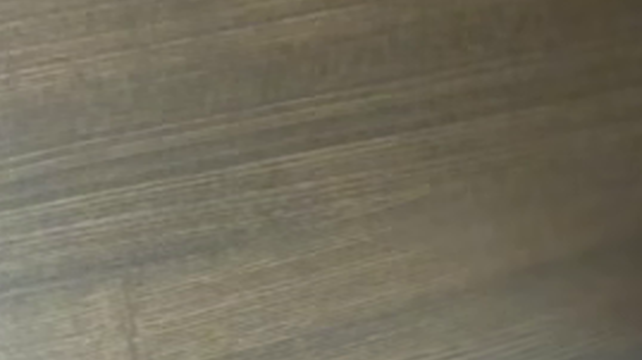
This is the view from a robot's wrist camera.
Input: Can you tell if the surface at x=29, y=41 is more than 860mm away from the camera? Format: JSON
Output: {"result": false}
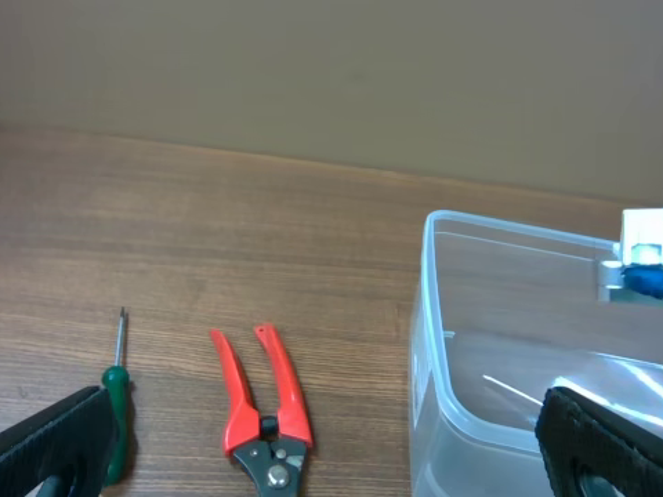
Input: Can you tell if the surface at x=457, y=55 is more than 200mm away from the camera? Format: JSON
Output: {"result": true}
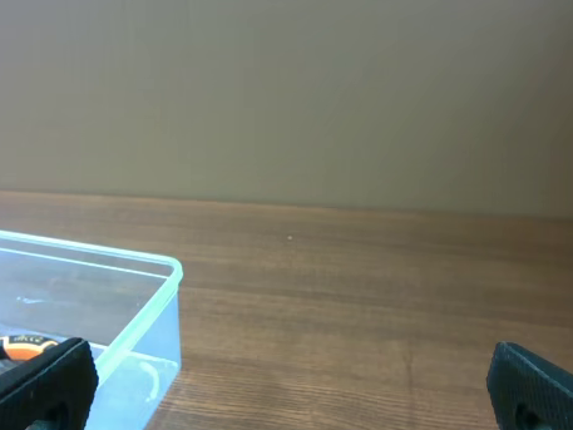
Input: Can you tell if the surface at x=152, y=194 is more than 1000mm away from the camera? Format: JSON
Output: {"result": false}
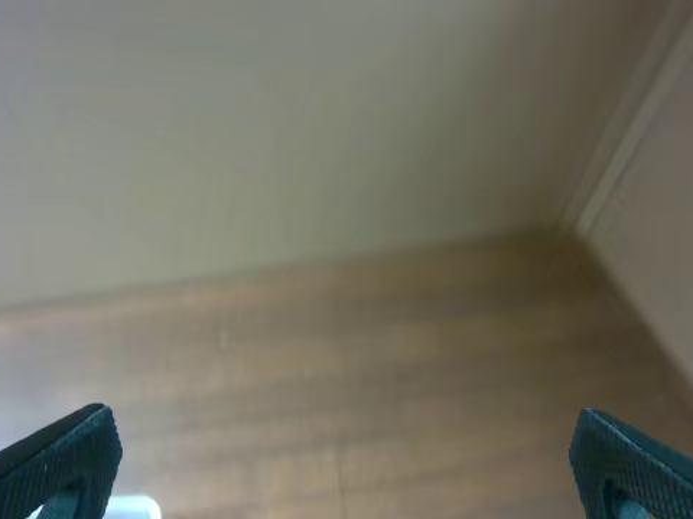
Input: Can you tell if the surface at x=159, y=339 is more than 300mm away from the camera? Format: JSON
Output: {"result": true}
